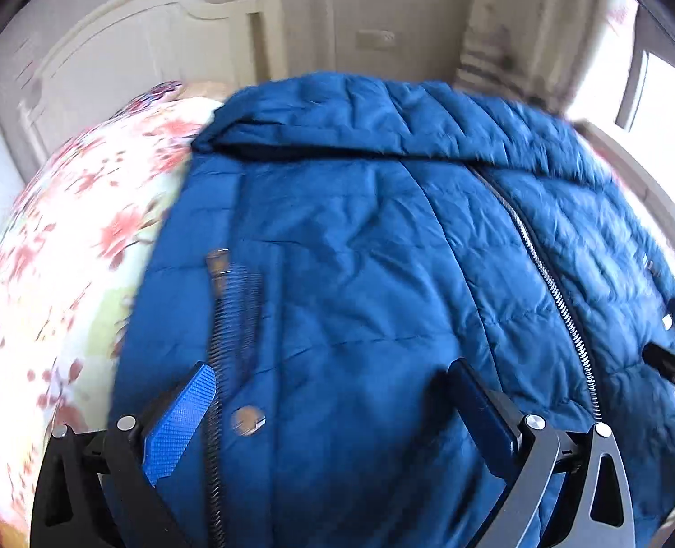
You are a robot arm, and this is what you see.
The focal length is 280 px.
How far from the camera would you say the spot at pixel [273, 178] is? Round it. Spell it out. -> Twenty centimetres
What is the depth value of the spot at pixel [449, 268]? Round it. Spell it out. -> Thirteen centimetres
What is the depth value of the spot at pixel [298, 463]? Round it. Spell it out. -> Eight centimetres
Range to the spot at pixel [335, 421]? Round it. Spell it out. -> Nine centimetres
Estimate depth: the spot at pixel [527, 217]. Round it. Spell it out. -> Sixteen centimetres
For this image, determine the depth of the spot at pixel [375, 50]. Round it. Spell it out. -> Eighty-two centimetres
